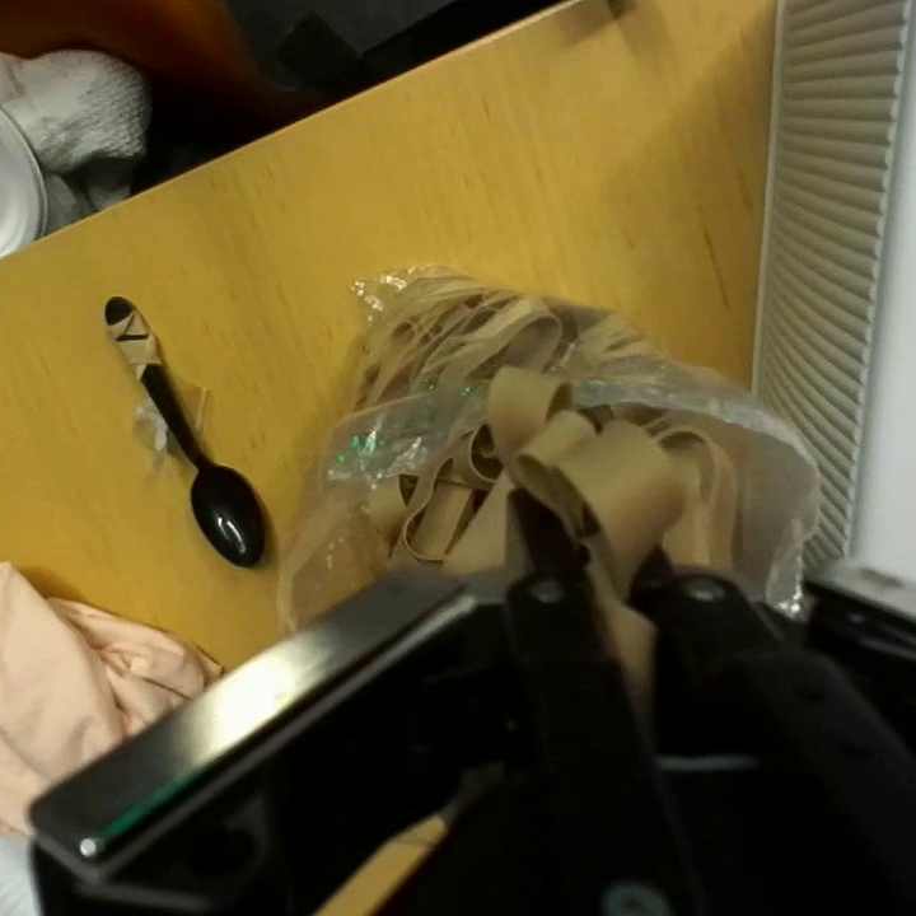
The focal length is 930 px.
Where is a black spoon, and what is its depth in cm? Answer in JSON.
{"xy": [228, 510], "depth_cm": 49.3}
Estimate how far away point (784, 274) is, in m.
0.366
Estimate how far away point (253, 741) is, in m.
0.096
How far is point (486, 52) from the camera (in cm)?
40.6
